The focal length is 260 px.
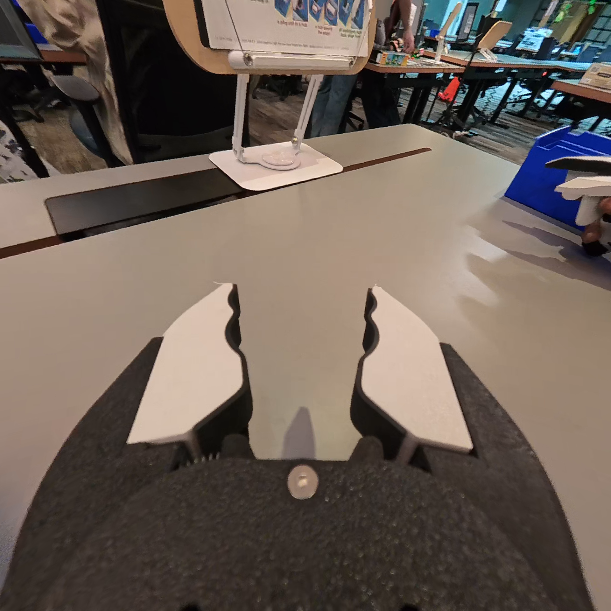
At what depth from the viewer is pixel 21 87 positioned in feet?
7.60

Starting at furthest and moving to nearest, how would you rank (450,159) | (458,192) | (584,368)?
(450,159), (458,192), (584,368)

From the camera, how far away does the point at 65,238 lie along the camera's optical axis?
0.31m

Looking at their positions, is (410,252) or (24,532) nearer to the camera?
(24,532)

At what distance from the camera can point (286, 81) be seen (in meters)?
3.77

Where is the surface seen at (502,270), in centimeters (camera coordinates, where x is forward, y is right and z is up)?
(35.7, 27.5, 4.9)

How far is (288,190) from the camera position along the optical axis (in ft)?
1.44

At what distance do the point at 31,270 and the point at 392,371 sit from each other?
365 millimetres

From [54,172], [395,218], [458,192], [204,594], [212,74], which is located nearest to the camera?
[204,594]

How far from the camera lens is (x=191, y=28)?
0.28m

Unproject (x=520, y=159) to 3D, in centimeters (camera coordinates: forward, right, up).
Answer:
(311.3, 260.7, 177.6)

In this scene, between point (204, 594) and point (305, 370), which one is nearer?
point (204, 594)

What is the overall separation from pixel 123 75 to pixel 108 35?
3.61 inches

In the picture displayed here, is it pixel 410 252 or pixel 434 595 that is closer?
pixel 434 595

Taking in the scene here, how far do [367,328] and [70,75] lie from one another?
146.1 centimetres

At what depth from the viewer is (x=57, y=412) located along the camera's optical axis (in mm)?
184

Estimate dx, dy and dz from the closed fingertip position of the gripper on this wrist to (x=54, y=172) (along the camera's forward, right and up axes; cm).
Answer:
(97.8, -109.6, 57.3)

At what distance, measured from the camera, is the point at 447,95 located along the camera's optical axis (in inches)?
178.45

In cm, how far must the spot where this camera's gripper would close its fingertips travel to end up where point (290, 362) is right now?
10.7

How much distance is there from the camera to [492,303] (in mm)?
311

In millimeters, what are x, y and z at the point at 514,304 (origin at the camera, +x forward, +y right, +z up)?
(315, 257, 1)

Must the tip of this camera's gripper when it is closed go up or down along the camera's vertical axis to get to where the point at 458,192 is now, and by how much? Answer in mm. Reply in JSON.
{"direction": "up", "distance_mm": 217}

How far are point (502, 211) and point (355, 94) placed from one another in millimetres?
2821

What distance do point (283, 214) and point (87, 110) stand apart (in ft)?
3.17

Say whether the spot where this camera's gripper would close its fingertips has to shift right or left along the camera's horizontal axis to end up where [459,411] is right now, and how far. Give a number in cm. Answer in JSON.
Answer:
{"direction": "right", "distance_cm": 4.1}

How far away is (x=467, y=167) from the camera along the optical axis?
0.61 meters

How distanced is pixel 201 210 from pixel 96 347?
22.9 cm
